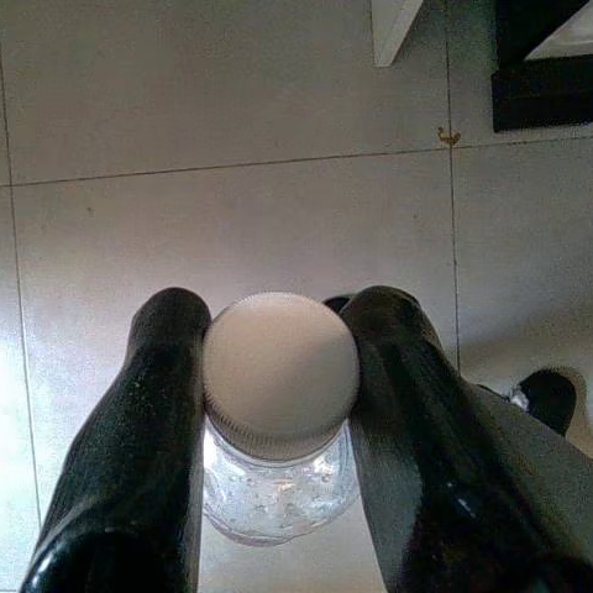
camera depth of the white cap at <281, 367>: 3.2 in.
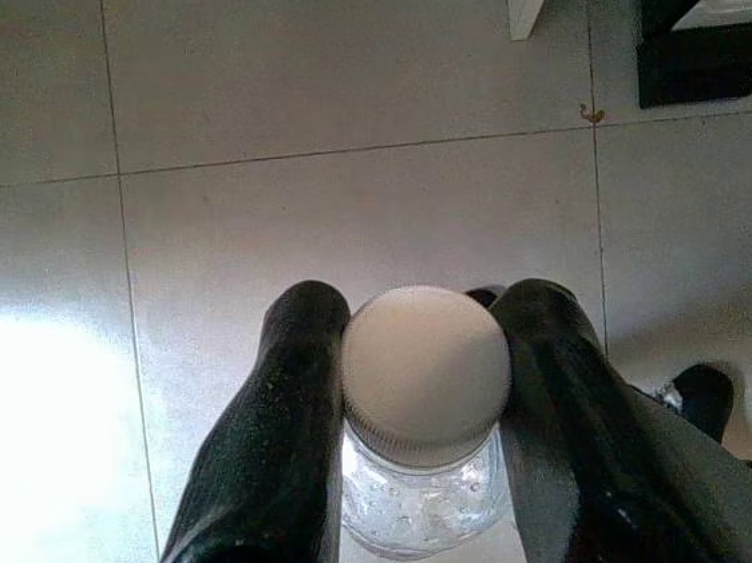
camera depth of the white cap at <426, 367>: 3.2 in.
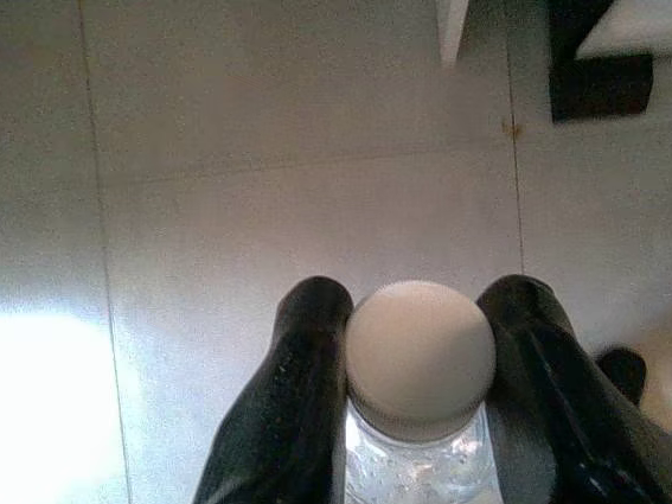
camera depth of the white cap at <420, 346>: 3.3 in.
